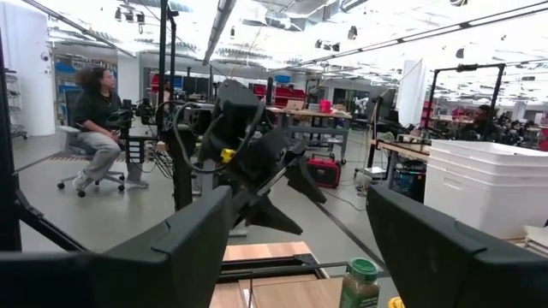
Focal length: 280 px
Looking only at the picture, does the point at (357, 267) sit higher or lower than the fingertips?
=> Lower.
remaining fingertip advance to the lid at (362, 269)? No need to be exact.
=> 24 cm.
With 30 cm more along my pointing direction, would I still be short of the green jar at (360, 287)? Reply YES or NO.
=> NO.
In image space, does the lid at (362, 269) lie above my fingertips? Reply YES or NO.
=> NO.
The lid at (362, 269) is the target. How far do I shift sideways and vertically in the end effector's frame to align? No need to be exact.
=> Right by 13 cm, down by 26 cm.
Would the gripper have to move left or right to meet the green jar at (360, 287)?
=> Right.
